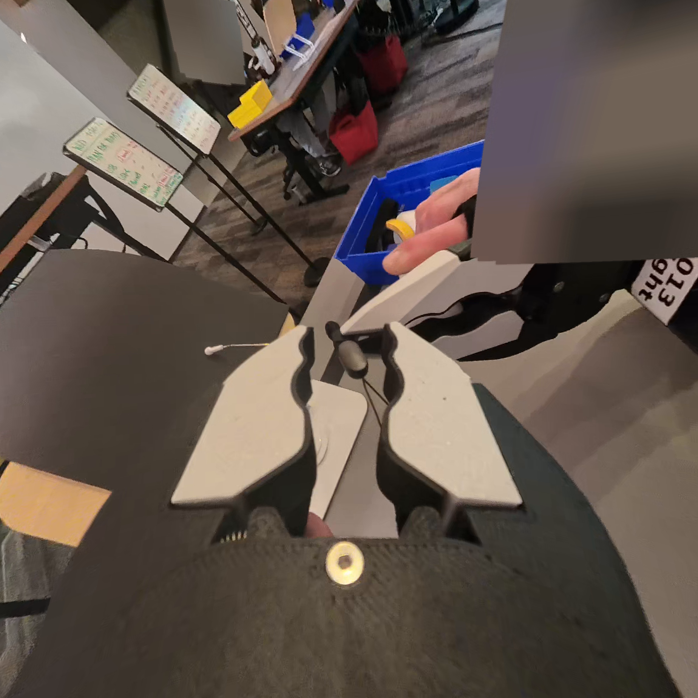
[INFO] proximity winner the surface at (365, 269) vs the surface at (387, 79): the surface at (365, 269)
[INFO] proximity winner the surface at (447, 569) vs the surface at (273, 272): the surface at (447, 569)
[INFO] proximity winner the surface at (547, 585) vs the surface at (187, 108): the surface at (547, 585)
